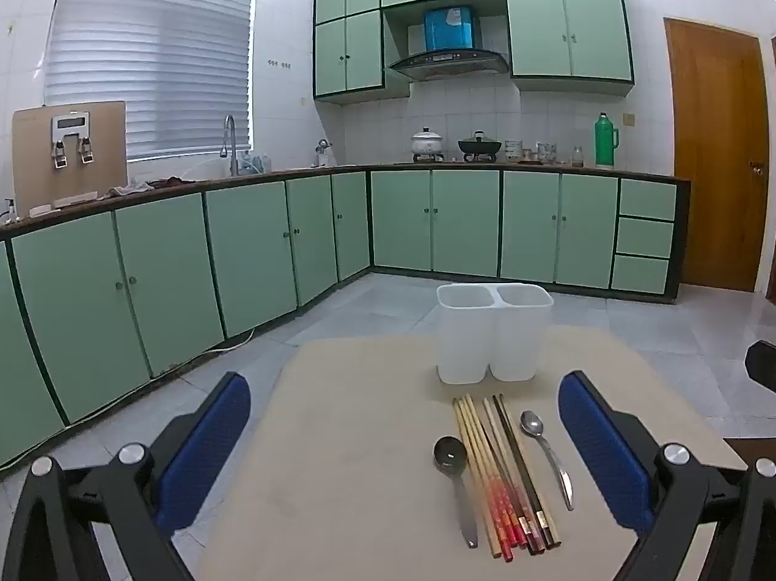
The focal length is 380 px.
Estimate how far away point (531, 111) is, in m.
2.50
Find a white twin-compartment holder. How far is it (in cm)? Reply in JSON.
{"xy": [493, 326], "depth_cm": 45.9}
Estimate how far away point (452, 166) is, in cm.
233.2
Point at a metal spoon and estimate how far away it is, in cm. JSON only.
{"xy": [530, 422], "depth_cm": 40.1}
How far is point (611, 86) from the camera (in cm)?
196.2
